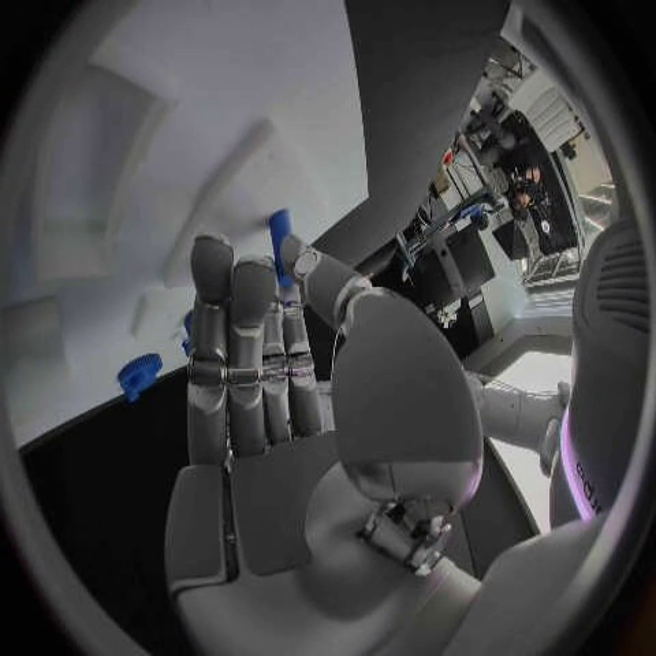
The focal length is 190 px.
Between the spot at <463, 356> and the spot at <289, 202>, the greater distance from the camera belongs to the spot at <463, 356>.
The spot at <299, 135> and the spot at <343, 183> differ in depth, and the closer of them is the spot at <299, 135>.
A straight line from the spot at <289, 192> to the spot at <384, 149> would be 4.1 in long.
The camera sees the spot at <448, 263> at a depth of 35.9 in.
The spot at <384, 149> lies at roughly 5.5 in from the camera.
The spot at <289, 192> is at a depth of 4.7 in.
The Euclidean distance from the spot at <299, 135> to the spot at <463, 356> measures 135.9 in.
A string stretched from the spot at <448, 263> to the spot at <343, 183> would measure 41.8 in.
